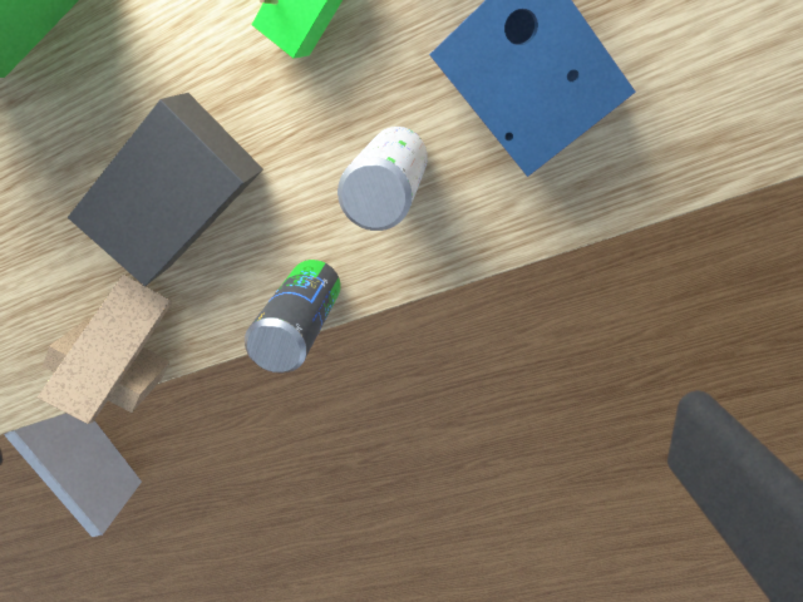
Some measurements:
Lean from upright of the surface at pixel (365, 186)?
90 deg

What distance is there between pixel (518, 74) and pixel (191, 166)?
283 mm

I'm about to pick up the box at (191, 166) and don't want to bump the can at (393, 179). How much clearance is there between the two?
104 mm

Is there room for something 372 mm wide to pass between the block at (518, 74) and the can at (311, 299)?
No

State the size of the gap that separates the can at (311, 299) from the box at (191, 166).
87 mm

